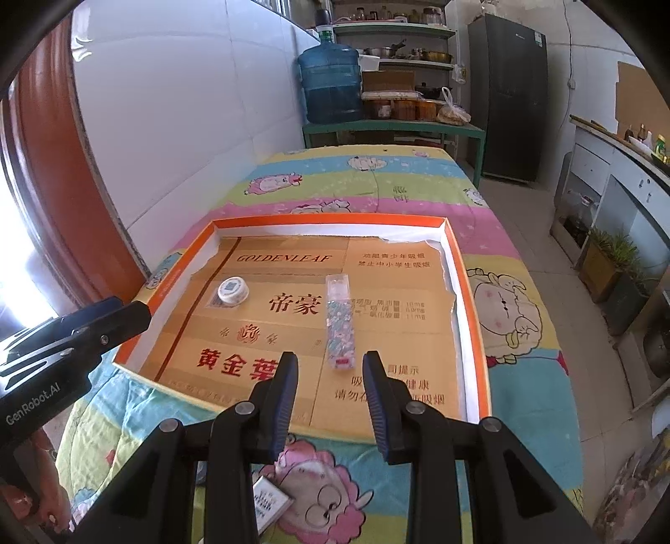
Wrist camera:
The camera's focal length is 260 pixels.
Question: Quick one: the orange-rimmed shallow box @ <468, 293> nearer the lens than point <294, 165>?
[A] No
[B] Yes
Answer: B

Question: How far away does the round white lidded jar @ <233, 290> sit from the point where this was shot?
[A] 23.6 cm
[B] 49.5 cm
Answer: A

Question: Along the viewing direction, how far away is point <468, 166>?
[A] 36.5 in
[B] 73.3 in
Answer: B

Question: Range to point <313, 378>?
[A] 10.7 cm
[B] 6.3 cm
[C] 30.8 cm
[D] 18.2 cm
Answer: D

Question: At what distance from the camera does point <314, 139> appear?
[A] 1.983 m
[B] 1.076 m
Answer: B

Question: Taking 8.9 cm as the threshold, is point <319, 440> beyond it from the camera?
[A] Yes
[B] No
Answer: A

